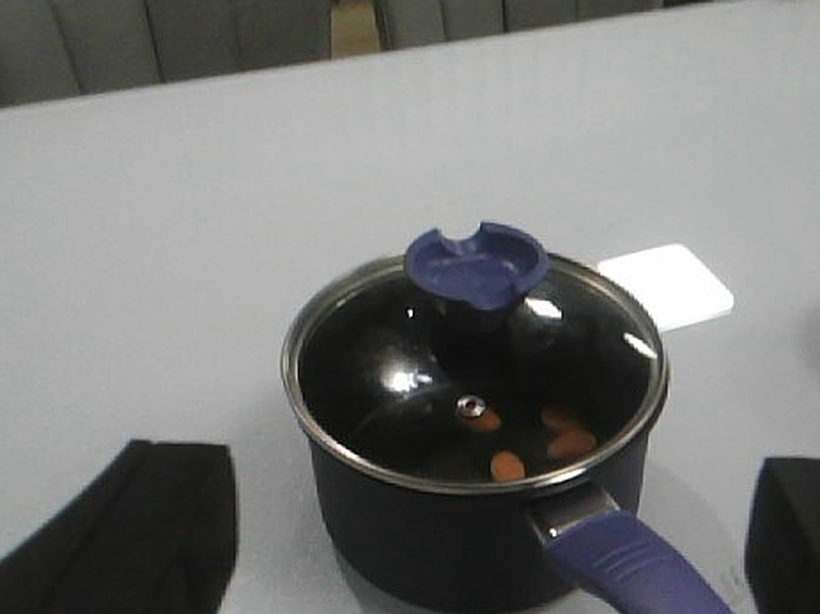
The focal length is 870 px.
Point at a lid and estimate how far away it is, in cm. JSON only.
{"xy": [477, 312], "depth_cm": 34.8}
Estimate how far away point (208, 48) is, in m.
1.265
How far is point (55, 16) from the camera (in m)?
1.160
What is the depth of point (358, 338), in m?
0.430
